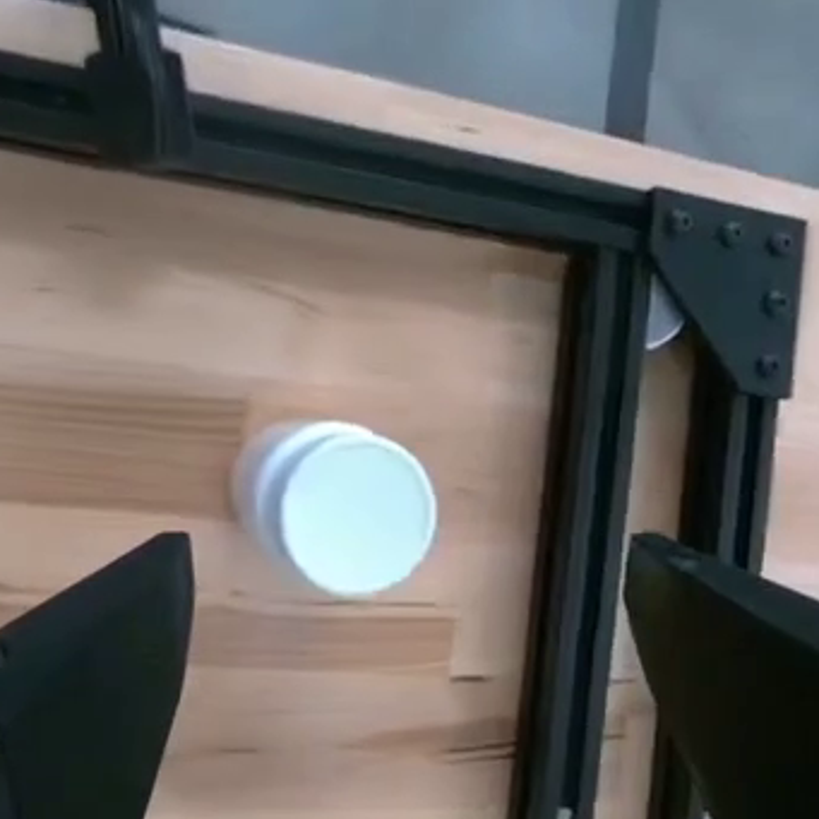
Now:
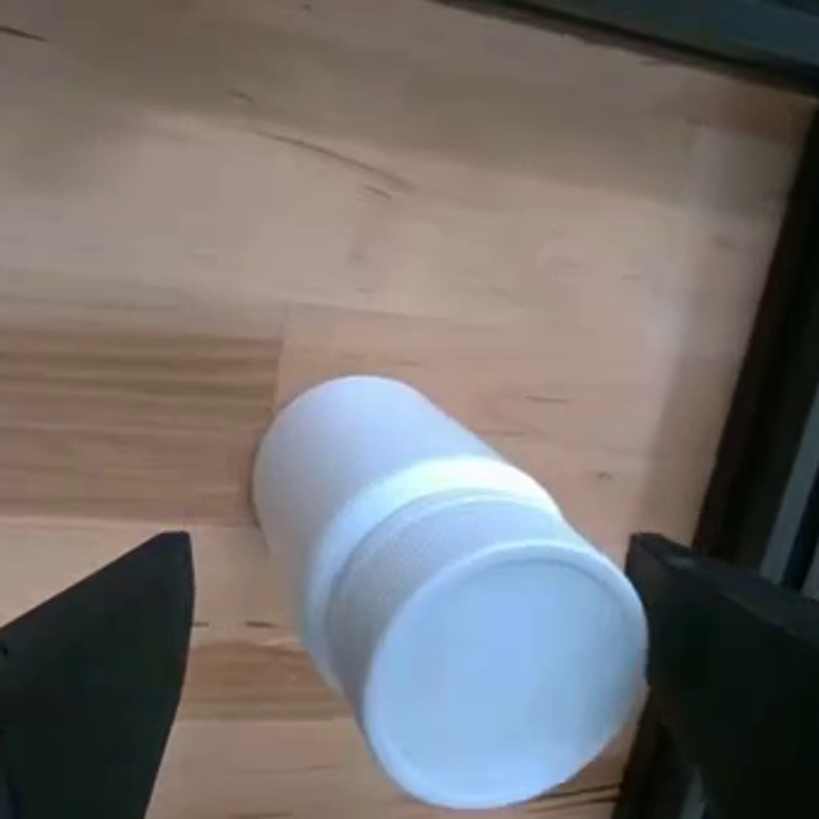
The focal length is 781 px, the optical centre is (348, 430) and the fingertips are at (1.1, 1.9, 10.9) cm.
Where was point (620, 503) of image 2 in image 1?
[483, 509]
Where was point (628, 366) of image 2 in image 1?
[472, 416]
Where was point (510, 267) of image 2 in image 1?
[387, 356]
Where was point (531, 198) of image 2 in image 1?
[396, 315]
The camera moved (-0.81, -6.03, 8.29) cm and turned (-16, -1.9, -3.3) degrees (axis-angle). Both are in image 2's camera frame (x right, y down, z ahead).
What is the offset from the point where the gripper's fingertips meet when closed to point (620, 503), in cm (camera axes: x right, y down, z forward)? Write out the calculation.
Same point in image 1: (483, 509)
Lens distortion: small
Without the rotation = (483, 509) rotated by (16, 1.9, 3.3) degrees = (513, 298)
Parallax in y = 298 - 503 = -205 px
Pixels from centre = 298 - 430 = -132 px
Depth = (focal length · move down - pixels from centre · move ahead) / parallax = (781 · (-6.03) - (-132) · 8.29) / (-205) = (-4709.43 - (-1094.28)) / (-205) = -3615.15 / (-205) = 17.6 cm
Right of the camera = (x - centre x) · depth / focal length = (620 - 348) · 17.6 / 781 = 6.1 cm
Down from the camera = (y - centre y) · depth / focal length = (503 - 430) · 17.6 / 781 = 1.6 cm
Offset = (right, down, depth) - fingertips = (6.1, 1.6, 17.6) - (1.1, 1.9, 10.9) = (5.0, -0.3, 6.7) cm
Between the fingers? no
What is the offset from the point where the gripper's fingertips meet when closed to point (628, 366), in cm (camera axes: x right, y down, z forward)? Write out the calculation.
Same point in image 1: (472, 416)
Lens distortion: small
Without the rotation = (472, 416) rotated by (16, 1.9, 3.3) degrees = (512, 199)
Parallax in y = 199 - 366 = -167 px
Pixels from centre = 199 - 430 = -231 px
Depth = (focal length · move down - pixels from centre · move ahead) / parallax = (781 · (-6.03) - (-231) · 8.29) / (-167) = (-4709.43 - (-1914.99)) / (-167) = -2794.44 / (-167) = 16.7 cm
Right of the camera = (x - centre x) · depth / focal length = (628 - 348) · 16.7 / 781 = 6.0 cm
Down from the camera = (y - centre y) · depth / focal length = (366 - 430) · 16.7 / 781 = -1.4 cm
Offset = (right, down, depth) - fingertips = (6.0, -1.4, 16.7) - (1.1, 1.9, 10.9) = (4.9, -3.3, 5.8) cm
Between the fingers? no
